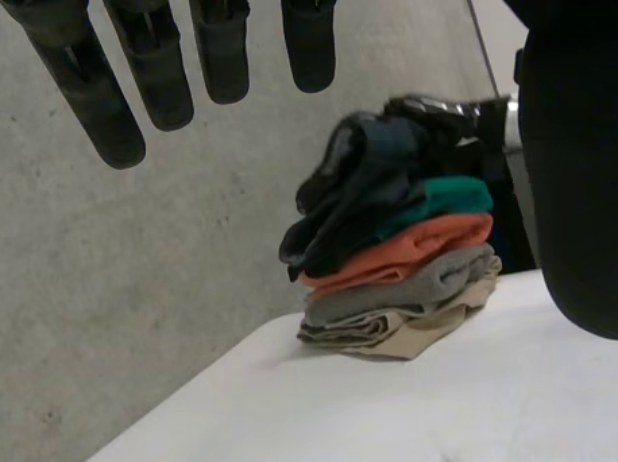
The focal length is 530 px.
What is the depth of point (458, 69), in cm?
221.1
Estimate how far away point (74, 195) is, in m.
0.74
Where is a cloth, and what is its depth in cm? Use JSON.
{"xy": [394, 259], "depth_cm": 60.8}
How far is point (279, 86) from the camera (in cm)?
117.7
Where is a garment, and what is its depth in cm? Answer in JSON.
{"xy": [418, 333], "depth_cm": 61.6}
